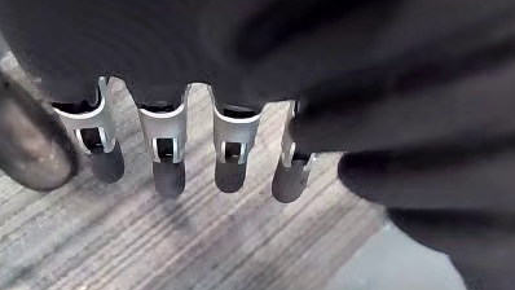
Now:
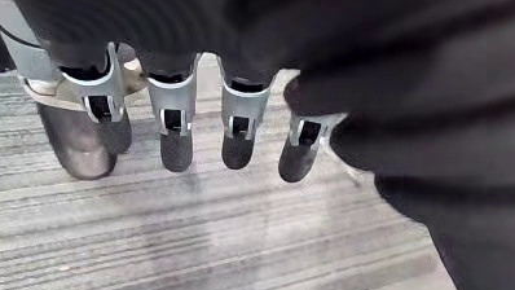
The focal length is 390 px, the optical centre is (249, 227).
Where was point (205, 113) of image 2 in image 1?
hidden
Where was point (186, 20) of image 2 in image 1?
on the gripper
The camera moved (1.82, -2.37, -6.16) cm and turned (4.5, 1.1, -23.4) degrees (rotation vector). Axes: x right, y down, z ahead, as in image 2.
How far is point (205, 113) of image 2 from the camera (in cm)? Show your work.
Match in image 1: hidden, so can't triangulate
Depth by eye: about 51.4 cm
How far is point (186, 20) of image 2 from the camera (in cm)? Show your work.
Match in image 1: it moves with the camera, so can't triangulate
Depth by eye: about 7.5 cm
